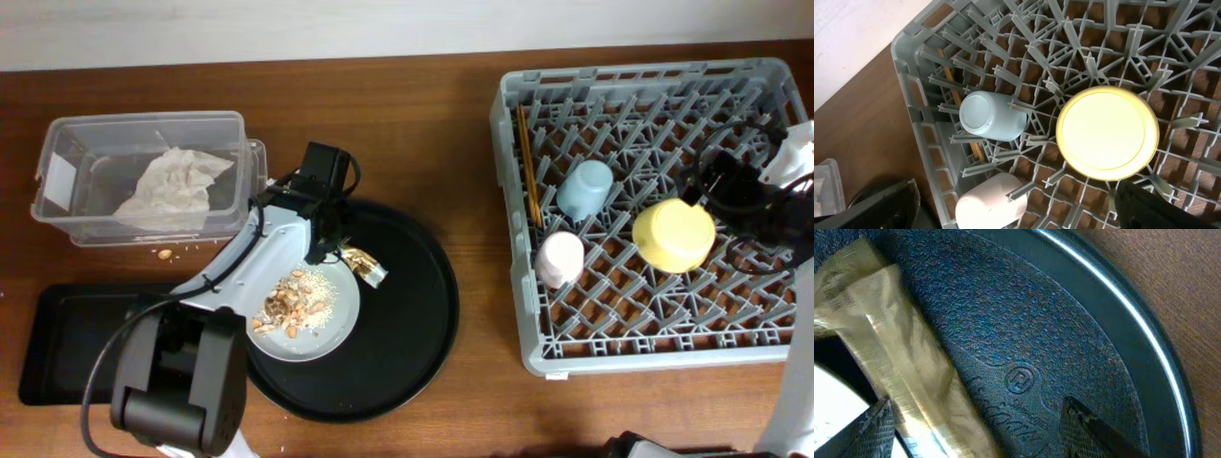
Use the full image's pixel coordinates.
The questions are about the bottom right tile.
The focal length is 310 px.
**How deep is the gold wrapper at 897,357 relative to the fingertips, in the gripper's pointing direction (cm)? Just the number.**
2.6

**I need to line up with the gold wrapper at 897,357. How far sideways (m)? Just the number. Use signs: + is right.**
-0.030

